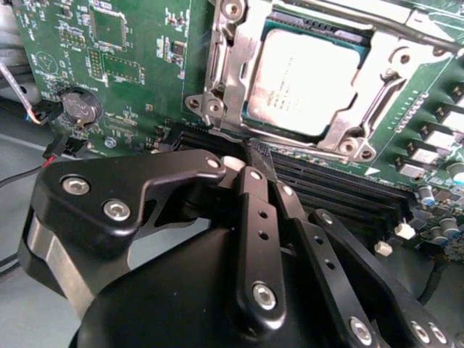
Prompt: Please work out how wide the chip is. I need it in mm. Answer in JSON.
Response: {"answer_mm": 44}

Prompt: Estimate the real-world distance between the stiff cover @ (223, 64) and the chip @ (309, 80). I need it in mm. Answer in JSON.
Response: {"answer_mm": 38}

